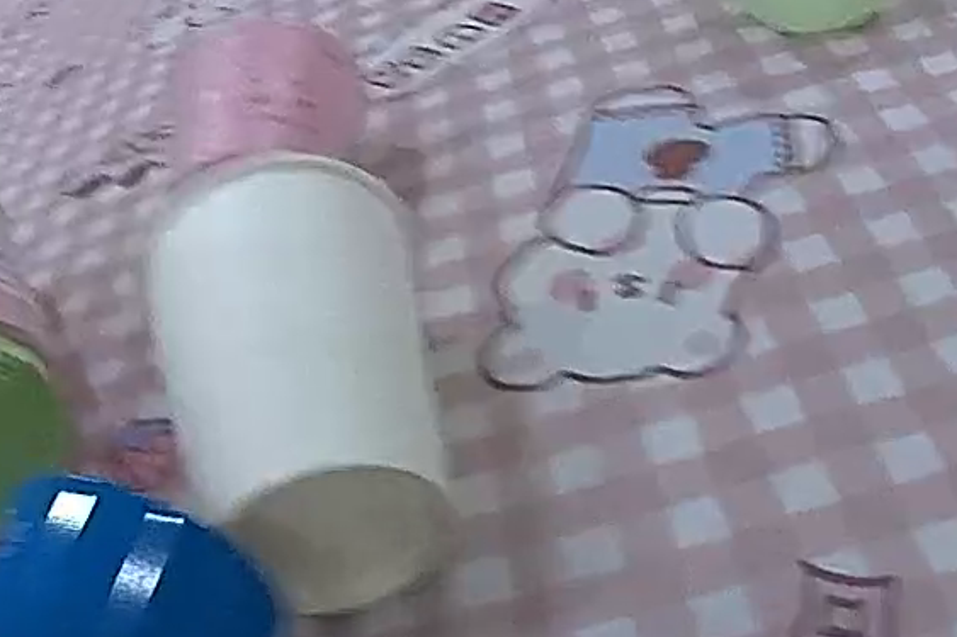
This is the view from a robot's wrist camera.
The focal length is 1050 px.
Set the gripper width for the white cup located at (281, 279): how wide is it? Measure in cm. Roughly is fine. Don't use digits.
six centimetres
